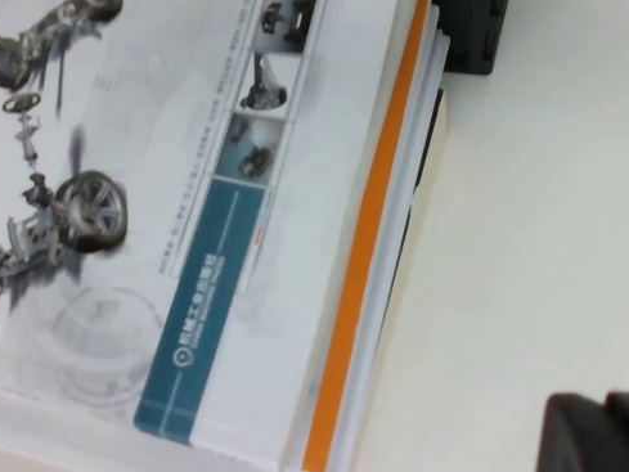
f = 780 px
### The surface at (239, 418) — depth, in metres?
0.260 m.

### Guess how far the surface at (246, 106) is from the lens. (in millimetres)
290 mm.

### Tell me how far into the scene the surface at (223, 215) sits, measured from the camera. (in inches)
11.0 in.

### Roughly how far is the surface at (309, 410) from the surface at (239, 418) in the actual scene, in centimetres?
2.5 cm.

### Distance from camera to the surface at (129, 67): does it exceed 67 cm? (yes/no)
No.

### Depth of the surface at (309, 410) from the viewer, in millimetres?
269 mm.

